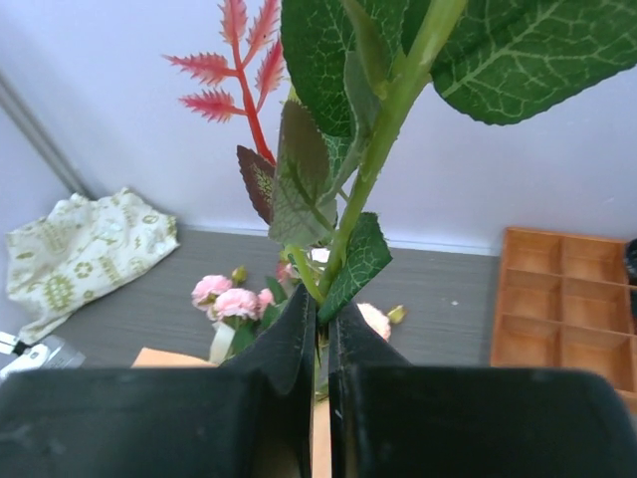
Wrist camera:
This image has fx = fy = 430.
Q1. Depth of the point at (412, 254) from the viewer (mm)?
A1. 774

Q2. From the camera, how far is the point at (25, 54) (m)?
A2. 0.705

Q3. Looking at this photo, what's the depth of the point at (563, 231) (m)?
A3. 0.693

